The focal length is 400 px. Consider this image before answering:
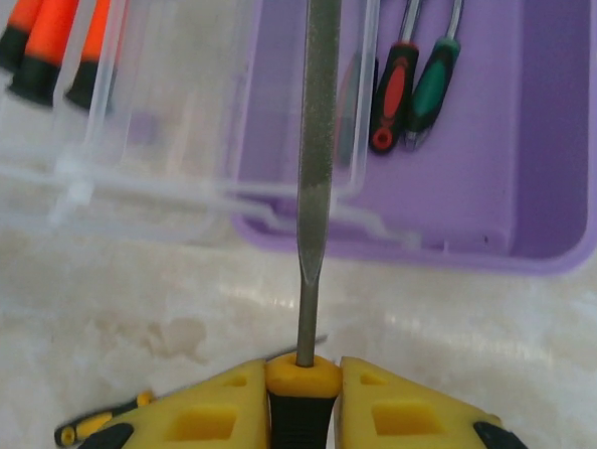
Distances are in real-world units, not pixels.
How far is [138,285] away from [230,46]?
0.170 meters

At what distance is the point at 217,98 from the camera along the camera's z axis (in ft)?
0.870

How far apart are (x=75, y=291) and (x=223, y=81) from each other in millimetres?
171

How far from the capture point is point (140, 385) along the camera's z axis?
0.242 meters

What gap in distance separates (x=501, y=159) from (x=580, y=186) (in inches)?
2.92

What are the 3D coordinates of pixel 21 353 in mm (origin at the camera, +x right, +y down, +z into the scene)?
(-183, 85, 257)

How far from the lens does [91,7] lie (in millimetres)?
146

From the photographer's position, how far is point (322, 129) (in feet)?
0.280

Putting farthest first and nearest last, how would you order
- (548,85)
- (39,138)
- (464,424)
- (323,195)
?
(39,138) > (548,85) > (323,195) > (464,424)

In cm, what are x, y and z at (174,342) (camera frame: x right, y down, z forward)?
(-7.7, 7.3, 24.3)

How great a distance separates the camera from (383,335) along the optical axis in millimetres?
226

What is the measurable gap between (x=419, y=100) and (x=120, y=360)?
23.9 cm

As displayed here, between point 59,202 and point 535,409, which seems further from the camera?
point 59,202

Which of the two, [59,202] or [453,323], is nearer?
[453,323]

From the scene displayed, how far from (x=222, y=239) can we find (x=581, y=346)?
213 millimetres

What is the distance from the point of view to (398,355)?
224 mm

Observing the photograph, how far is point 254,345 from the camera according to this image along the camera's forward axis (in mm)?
236

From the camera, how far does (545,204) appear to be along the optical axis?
18.7 centimetres

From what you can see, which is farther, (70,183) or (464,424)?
(70,183)

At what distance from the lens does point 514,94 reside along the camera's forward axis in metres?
0.234

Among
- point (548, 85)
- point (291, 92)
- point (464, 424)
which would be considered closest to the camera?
point (464, 424)

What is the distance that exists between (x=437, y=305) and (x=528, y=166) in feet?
0.296

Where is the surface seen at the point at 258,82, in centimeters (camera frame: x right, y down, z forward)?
(-1.9, -6.6, 18.6)
